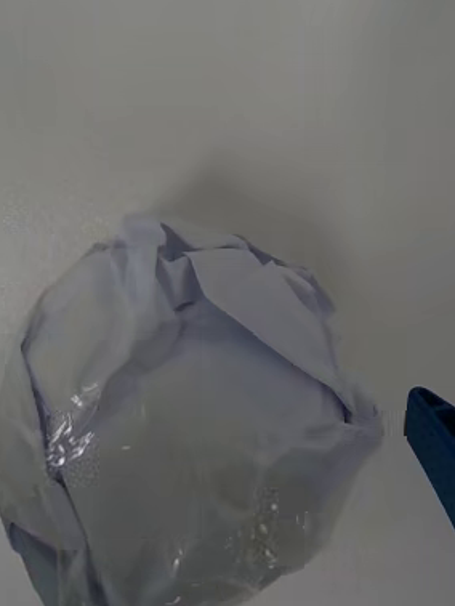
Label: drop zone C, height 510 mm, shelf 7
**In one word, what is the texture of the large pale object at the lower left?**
Wrinkled

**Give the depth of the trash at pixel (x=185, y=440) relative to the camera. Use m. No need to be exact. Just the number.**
0.11

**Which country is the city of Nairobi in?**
Nairobi is in Kenya.

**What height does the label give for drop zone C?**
The label gives a height of 510 mm.

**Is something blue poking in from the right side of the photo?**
Yes, it is.

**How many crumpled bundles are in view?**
There is one crumpled bundle.

